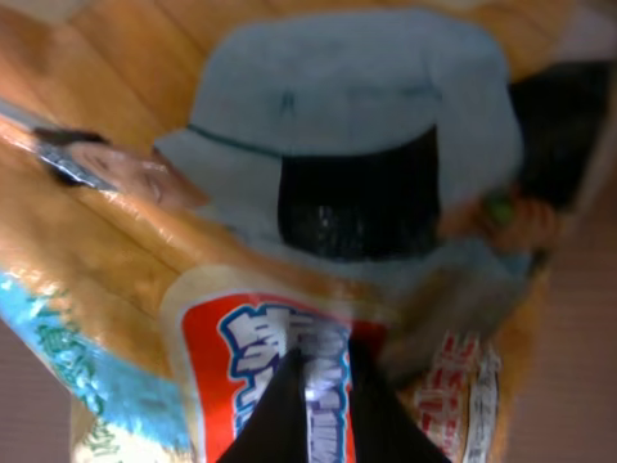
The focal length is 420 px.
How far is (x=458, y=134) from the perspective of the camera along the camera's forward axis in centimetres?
8.8

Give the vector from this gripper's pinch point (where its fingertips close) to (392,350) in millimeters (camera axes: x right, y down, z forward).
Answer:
(18, -7, 2)

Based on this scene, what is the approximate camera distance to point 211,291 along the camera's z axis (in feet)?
0.32

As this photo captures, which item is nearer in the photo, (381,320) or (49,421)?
(381,320)

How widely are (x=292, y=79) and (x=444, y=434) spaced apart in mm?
93

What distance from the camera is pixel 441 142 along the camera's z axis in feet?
0.29

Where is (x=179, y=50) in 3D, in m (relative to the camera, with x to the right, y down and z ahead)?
(-0.028, -0.039, 0.089)

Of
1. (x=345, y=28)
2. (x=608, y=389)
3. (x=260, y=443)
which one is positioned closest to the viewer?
(x=260, y=443)

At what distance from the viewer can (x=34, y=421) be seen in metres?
0.14

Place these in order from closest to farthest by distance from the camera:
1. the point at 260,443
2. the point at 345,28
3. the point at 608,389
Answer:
the point at 260,443 < the point at 345,28 < the point at 608,389

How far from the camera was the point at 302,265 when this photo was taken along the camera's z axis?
9.5 cm

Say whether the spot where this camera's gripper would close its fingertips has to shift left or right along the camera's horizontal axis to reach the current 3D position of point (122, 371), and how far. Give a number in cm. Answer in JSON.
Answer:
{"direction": "left", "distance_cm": 4.8}

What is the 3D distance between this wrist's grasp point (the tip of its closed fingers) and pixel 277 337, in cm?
1.3

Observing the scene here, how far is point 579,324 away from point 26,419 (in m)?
0.17

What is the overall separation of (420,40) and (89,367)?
11.0cm

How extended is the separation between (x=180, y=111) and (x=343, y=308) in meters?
0.06

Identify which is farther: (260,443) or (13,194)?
(13,194)

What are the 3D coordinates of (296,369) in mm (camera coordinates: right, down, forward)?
(-2, 27, 82)

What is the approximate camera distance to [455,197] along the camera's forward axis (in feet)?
0.30

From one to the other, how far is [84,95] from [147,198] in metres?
0.03

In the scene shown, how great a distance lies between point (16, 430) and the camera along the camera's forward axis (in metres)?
0.14

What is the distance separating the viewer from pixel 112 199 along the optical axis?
0.318 ft

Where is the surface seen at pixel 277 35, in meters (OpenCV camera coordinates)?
(-0.006, -0.041, 0.086)

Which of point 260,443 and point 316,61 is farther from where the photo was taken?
point 316,61

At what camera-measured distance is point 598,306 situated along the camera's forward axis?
0.361 ft

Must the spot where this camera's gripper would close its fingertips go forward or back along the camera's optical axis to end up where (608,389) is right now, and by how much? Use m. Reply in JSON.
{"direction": "forward", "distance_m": 0.027}

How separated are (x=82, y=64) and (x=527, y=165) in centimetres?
10.0
